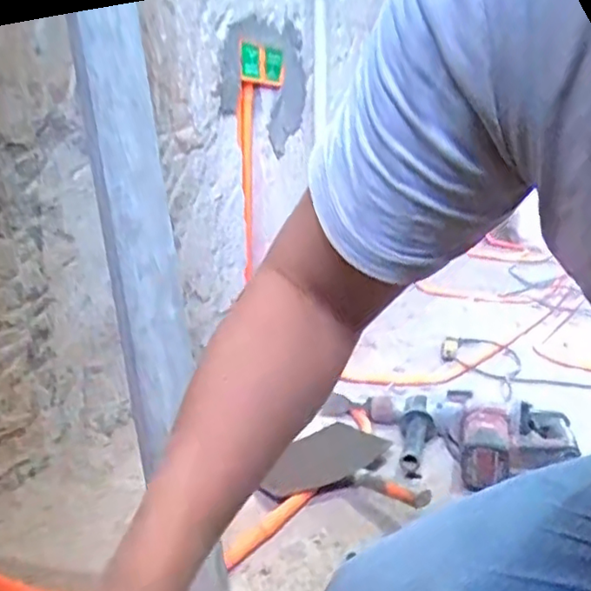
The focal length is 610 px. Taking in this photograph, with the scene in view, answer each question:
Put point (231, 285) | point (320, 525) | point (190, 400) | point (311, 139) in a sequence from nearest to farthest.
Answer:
point (190, 400)
point (320, 525)
point (231, 285)
point (311, 139)

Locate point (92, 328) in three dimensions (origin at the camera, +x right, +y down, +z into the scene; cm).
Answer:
(-34.6, 5.7, 103.4)

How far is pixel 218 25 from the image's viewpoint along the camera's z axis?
1203mm

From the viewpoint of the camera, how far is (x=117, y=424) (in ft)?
3.531

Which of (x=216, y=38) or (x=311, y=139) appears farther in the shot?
(x=311, y=139)

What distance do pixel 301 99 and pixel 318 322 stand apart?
1.174 metres

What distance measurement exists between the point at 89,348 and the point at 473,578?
81.1 cm

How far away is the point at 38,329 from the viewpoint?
0.922 metres

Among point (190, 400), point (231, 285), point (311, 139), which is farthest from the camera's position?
point (311, 139)

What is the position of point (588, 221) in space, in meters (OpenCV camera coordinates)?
(0.122, -0.031, 0.252)

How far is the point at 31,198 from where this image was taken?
2.915ft

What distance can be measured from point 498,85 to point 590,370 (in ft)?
4.834

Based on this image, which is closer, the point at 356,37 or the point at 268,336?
the point at 268,336

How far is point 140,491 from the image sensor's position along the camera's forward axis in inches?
38.79

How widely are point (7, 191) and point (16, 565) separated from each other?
0.499 meters

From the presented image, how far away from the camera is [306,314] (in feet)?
1.260

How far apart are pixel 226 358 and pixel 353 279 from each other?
0.314 feet

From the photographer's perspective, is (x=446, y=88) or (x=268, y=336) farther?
(x=268, y=336)

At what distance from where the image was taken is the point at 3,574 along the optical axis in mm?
743

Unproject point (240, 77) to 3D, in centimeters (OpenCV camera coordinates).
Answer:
(-11.8, -46.5, 129.6)

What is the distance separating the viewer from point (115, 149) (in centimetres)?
64.6

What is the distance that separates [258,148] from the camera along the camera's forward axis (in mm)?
1379

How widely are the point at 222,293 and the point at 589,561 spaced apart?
101.7 centimetres
